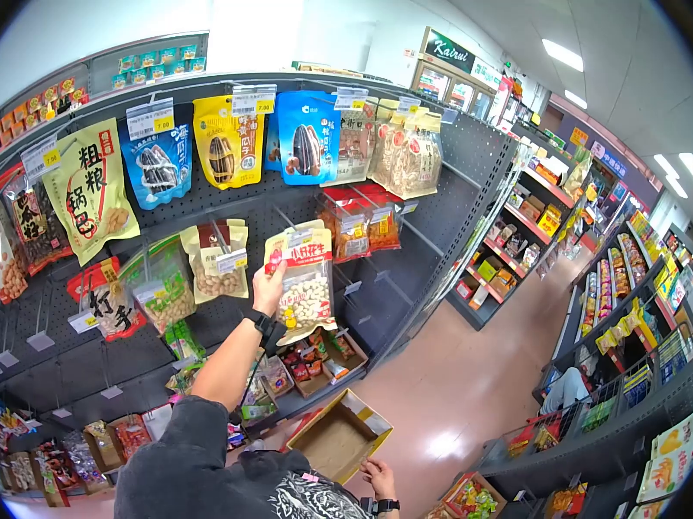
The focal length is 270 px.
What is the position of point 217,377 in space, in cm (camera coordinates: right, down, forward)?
(-22.4, 20.5, 39.1)

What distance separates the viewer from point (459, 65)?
197.0 cm

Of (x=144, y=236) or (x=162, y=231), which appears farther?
(x=162, y=231)

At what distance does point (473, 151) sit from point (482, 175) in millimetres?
86

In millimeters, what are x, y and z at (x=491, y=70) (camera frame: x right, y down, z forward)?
(1868, -2420, 2365)

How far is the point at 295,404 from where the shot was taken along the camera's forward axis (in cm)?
124.3

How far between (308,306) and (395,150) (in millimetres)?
475

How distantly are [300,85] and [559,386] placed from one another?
2400 mm

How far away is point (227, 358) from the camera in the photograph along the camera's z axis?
0.416 m

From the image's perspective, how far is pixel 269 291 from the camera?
524 mm

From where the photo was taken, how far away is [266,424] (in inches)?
43.80

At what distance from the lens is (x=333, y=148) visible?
0.560 meters

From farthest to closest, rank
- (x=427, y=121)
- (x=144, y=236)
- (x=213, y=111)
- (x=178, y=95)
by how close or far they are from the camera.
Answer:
1. (x=427, y=121)
2. (x=144, y=236)
3. (x=213, y=111)
4. (x=178, y=95)

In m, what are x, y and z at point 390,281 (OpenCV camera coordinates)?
(0.201, 0.101, 1.195)

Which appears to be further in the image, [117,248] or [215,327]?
[215,327]

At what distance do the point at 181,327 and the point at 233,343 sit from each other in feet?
1.155

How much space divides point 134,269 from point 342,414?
0.970m

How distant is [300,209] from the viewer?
0.792 meters

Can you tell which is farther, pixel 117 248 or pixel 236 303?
pixel 236 303

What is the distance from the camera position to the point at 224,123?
42.0 cm

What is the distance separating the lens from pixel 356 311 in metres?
1.473

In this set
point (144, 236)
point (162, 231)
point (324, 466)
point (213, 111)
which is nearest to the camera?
point (213, 111)

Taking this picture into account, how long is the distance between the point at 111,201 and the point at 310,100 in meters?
0.442
